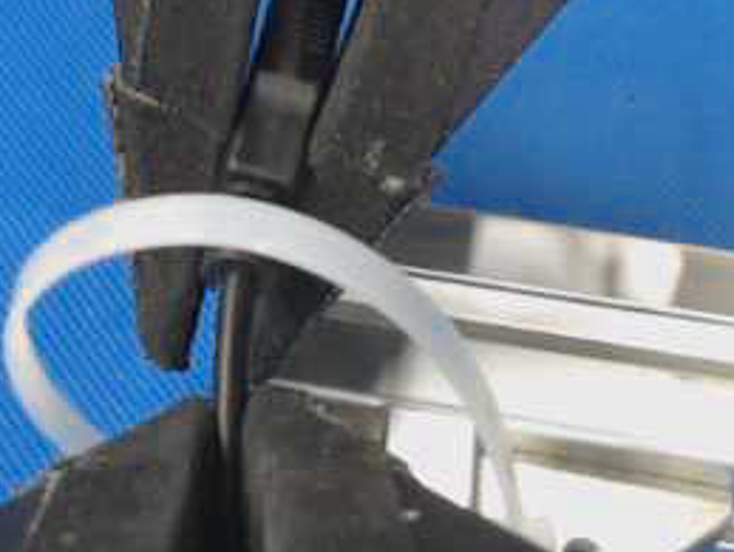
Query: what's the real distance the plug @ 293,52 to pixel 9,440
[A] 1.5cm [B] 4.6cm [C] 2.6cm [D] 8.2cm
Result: D
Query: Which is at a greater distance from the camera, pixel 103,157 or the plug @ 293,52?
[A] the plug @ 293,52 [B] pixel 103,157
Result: B
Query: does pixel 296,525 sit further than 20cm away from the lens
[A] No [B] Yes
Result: A
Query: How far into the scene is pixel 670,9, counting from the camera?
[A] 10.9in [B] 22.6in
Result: A
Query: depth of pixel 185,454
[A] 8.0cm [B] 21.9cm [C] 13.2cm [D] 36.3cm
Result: C
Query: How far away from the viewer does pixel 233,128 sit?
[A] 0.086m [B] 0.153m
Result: B
